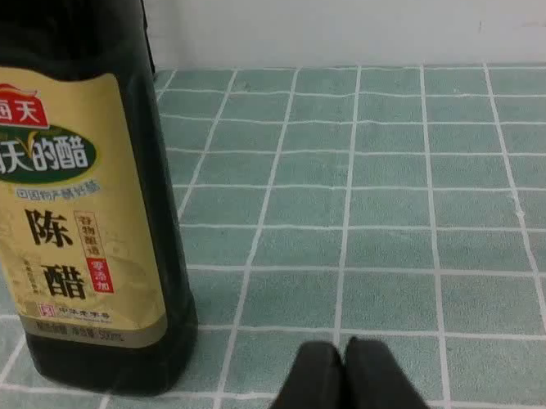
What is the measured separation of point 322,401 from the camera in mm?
94

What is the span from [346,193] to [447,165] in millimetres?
68

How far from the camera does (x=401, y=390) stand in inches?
3.75

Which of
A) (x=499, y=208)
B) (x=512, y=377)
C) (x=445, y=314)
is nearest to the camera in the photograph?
(x=512, y=377)

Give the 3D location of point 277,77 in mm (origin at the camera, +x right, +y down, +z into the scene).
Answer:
(4, -98, 573)

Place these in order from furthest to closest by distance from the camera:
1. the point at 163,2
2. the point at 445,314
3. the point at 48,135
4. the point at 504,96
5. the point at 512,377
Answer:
the point at 163,2 → the point at 504,96 → the point at 445,314 → the point at 512,377 → the point at 48,135

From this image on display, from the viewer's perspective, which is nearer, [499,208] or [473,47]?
[499,208]

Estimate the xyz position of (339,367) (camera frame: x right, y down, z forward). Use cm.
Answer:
(0.9, 2.3, 10.3)

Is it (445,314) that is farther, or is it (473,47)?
(473,47)

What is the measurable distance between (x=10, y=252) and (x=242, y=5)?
1.097 feet

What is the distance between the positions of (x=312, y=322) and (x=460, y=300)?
72 mm

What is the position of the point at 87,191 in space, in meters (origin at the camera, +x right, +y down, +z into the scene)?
(-0.064, -0.005, 0.261)

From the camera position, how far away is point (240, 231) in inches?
16.31

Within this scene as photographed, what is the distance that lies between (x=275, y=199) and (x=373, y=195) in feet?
0.190

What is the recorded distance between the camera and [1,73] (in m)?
0.235

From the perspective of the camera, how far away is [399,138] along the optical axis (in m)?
0.483

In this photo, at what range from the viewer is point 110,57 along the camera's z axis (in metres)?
0.239

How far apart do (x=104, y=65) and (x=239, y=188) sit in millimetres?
218

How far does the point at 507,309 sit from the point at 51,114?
0.734 ft

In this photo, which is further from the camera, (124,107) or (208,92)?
(208,92)

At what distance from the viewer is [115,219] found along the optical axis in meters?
0.269

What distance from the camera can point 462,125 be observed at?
0.488 metres

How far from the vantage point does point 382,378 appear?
9.9 cm
